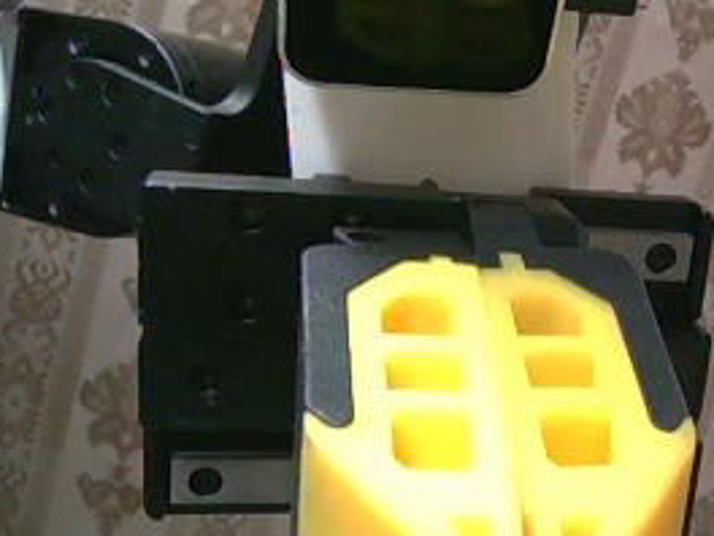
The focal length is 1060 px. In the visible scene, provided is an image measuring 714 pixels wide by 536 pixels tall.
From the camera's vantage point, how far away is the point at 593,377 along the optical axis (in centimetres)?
14.3

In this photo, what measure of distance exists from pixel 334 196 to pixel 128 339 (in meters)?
0.545

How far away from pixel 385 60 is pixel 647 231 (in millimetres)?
59

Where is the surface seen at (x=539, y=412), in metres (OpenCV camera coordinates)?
(0.024, 0.019, 0.135)

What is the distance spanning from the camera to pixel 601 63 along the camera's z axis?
2.195 ft

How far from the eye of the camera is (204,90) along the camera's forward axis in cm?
28.5

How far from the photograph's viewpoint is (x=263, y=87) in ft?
0.873

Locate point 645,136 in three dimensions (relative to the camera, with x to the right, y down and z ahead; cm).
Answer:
(19.0, -8.7, 68.1)

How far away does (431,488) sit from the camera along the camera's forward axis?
123 millimetres

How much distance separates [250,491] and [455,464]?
70 millimetres

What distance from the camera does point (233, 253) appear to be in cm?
17.6

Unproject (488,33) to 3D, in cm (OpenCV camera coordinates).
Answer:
(2.1, -3.7, 16.7)

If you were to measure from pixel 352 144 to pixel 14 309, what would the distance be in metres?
0.550

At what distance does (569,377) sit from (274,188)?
59 mm

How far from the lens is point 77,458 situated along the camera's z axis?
28.25 inches

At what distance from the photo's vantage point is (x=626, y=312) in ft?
0.503

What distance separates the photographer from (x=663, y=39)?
66.6 cm

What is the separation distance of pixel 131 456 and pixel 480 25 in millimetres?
598
